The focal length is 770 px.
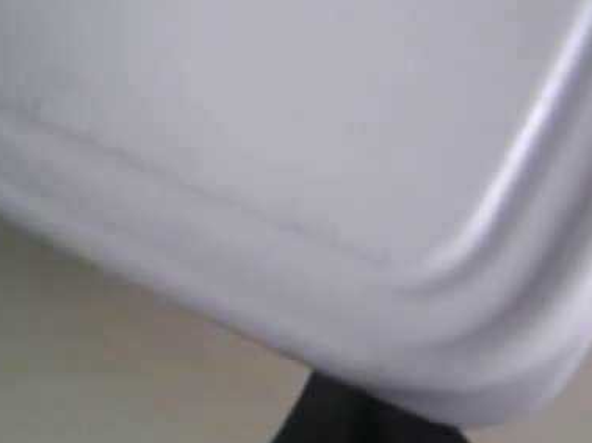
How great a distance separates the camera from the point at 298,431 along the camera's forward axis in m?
0.092

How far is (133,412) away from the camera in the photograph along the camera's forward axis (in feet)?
0.621

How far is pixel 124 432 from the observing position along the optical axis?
19.0cm

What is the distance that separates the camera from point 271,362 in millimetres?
172

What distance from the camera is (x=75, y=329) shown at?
0.196 meters

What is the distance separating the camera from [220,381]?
0.178 meters

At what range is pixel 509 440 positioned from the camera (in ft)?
0.488

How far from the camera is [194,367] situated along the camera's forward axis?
181 millimetres

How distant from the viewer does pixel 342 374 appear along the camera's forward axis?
107mm
